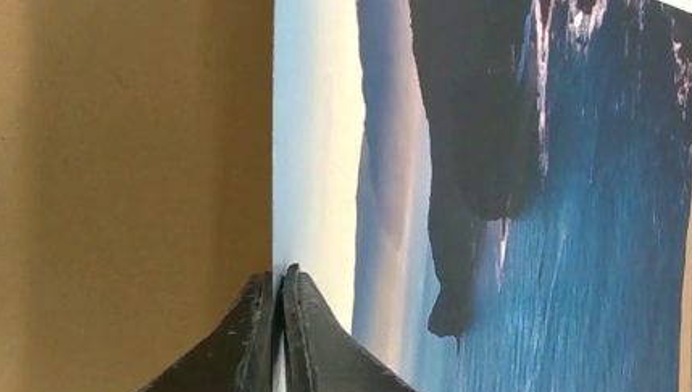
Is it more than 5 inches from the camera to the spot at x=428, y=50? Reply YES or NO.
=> YES
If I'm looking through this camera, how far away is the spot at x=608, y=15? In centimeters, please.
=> 37.6
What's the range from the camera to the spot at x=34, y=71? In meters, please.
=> 0.202
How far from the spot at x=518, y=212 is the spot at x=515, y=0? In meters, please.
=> 0.099
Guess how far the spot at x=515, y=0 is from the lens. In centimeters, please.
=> 33.3
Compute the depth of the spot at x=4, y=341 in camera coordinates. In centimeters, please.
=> 20.0
